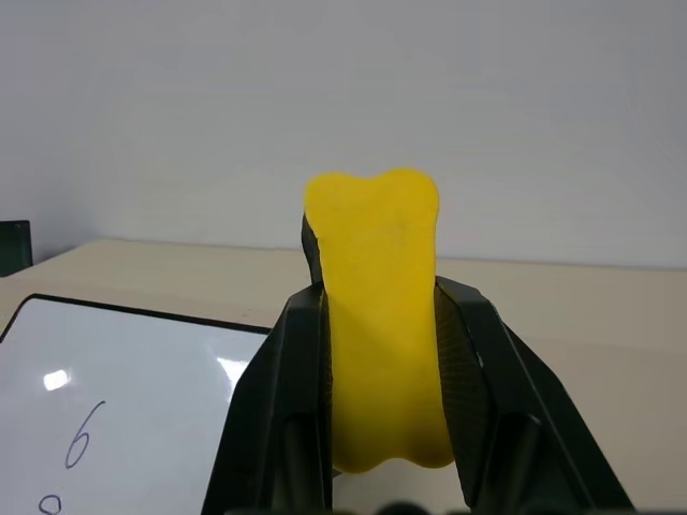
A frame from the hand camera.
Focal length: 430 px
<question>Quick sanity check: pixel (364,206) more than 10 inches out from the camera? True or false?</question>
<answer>False</answer>
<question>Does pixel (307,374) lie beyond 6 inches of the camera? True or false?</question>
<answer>False</answer>
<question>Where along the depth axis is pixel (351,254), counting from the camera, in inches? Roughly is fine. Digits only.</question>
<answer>4</answer>
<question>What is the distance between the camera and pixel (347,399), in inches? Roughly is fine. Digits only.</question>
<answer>3</answer>
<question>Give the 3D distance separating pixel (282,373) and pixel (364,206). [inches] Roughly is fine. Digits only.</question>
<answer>2</answer>
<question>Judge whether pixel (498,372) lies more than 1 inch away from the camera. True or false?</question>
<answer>True</answer>
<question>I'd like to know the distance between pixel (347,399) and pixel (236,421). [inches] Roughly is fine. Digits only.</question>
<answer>1</answer>
